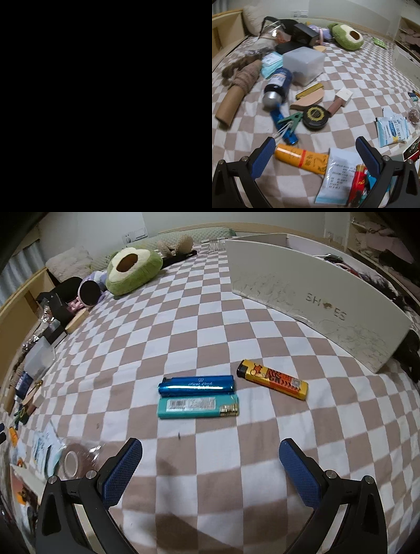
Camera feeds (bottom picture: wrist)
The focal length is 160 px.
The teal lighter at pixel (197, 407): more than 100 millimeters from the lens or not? yes
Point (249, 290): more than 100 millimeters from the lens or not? yes
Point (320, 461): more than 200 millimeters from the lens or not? no
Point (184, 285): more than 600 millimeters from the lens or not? no
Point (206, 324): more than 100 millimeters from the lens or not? yes
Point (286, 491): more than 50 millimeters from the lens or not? yes
